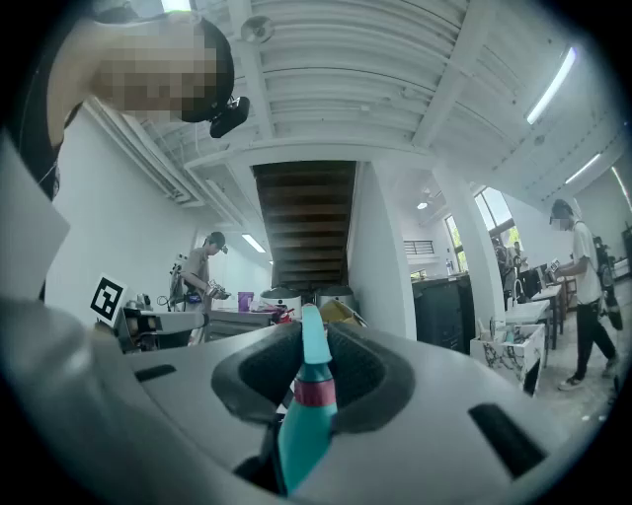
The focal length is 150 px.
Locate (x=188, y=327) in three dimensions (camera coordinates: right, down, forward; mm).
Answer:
(-190, 114, 164)

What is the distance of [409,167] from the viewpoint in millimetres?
1486

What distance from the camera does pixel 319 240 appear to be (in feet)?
7.71

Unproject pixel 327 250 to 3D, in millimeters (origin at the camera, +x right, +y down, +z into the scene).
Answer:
(175, -10, 2524)

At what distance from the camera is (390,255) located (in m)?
1.23

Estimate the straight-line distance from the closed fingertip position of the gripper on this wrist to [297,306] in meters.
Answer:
1.73

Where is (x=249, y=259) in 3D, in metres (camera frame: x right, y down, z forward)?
(-1.942, 0.268, 4.060)

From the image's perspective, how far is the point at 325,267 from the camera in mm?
2666

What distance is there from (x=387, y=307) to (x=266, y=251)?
10.422 feet

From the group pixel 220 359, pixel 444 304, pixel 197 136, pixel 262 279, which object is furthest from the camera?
pixel 262 279

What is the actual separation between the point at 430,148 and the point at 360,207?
1.16m

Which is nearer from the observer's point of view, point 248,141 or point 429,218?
point 248,141

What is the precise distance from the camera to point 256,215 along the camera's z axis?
2.58m

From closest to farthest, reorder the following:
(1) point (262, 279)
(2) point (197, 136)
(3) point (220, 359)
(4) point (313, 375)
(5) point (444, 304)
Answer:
(3) point (220, 359)
(4) point (313, 375)
(5) point (444, 304)
(2) point (197, 136)
(1) point (262, 279)

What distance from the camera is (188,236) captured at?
197.2 centimetres

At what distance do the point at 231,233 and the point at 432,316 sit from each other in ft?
11.44

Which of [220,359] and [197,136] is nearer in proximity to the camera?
[220,359]

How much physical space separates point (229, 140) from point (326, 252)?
2.09 metres

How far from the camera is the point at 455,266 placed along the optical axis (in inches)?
206.53

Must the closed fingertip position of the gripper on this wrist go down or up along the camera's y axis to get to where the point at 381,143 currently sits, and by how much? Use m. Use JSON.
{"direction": "up", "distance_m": 1.144}

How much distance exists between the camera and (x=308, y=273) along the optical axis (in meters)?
2.78

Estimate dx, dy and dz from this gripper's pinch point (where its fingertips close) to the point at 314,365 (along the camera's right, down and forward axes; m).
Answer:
(0.005, 0.026, -0.019)

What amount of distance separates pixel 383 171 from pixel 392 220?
0.63m

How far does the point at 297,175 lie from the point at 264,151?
0.49 metres

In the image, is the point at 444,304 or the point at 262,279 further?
the point at 262,279

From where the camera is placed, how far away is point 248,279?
3.88 metres

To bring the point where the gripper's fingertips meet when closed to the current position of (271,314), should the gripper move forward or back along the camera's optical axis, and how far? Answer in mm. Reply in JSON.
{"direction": "forward", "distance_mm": 815}
